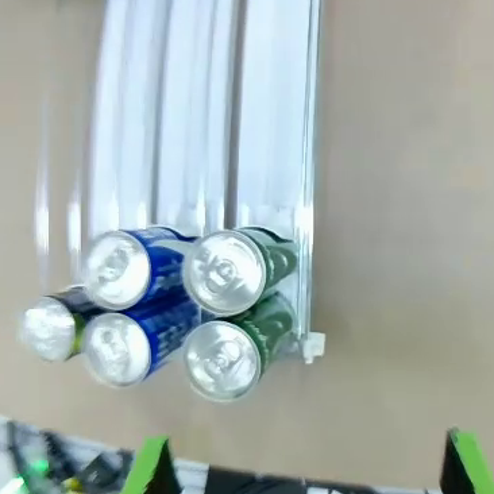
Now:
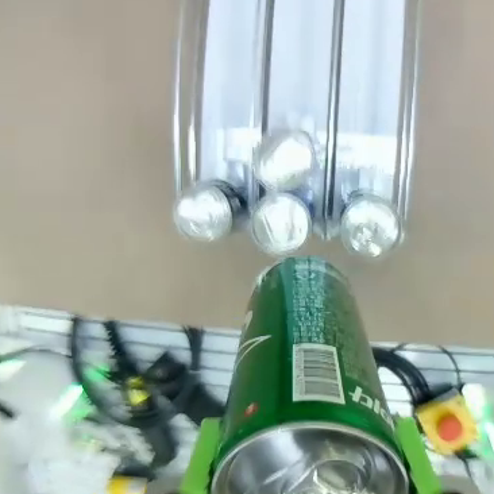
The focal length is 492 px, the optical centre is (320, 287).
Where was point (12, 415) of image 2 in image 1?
out of view
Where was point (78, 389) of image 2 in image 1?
[19, 482]
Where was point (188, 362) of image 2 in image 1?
[120, 469]
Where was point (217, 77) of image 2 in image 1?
[105, 160]
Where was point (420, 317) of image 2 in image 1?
[350, 452]
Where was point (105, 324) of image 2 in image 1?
hidden
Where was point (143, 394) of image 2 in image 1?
out of view
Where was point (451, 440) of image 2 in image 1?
out of view
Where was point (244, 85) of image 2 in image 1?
[132, 168]
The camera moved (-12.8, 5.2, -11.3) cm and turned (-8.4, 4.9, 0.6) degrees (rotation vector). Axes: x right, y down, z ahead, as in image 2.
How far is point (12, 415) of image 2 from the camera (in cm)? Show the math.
In image 1: out of view, so can't triangulate
Depth ≈ 59.4 cm
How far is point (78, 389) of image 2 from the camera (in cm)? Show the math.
In image 1: (19, 482)
Lens distortion: too large to triangulate
Depth ≈ 74.4 cm
